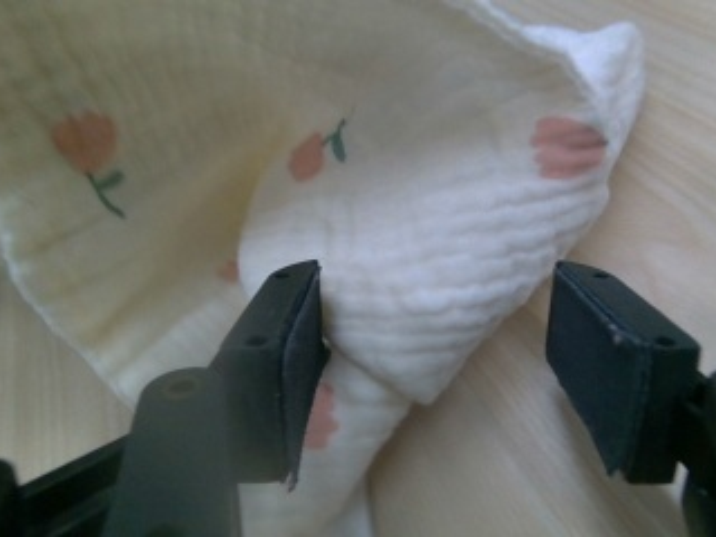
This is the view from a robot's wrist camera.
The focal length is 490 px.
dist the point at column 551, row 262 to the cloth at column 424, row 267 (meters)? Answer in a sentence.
The Euclidean distance from the point at column 551, row 262 to the cloth at column 424, row 267 measures 0.028 m.
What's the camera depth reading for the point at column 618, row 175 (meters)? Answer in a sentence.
The distance between the lens and the point at column 618, row 175 is 0.137 m.
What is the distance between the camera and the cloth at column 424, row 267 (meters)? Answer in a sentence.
From the lens, the cloth at column 424, row 267 is about 0.100 m away.
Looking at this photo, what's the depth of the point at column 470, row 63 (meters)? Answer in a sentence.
In this image, the depth of the point at column 470, row 63 is roughly 0.107 m.
